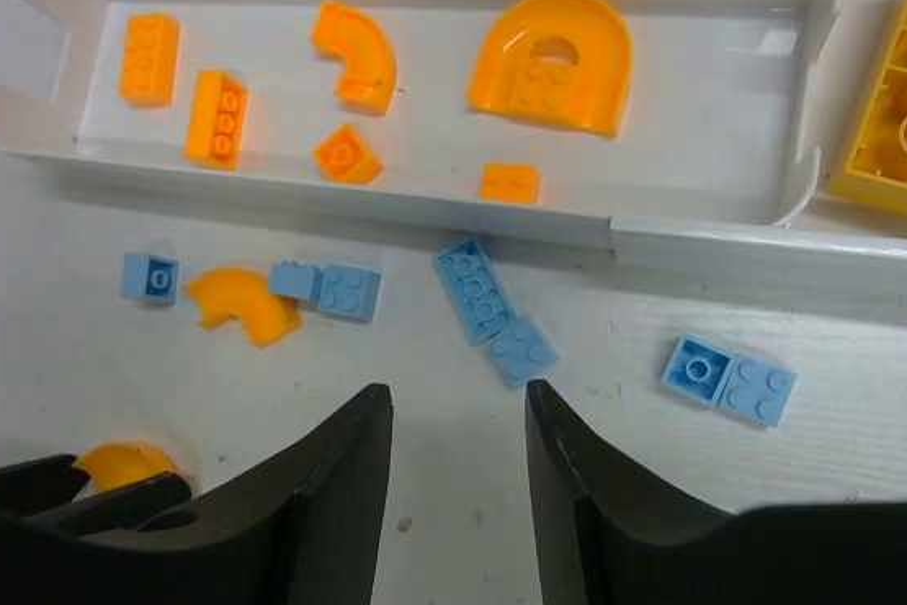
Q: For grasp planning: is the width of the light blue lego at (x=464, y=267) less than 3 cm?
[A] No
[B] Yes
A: B
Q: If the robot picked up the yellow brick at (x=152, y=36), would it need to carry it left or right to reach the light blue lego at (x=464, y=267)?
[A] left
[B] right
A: B
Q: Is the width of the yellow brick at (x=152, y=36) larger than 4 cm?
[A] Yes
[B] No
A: B
